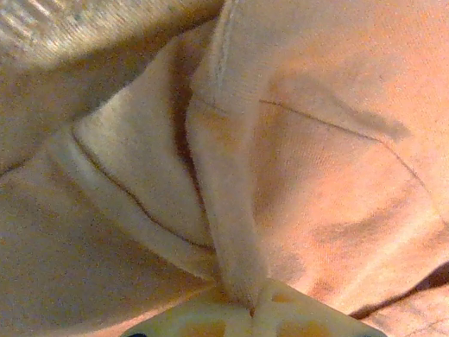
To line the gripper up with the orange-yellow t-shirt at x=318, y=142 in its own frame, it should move 16 mm right and 42 mm up.
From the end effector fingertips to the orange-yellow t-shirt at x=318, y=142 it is 47 mm.
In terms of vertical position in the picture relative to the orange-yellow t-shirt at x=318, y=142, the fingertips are further down.
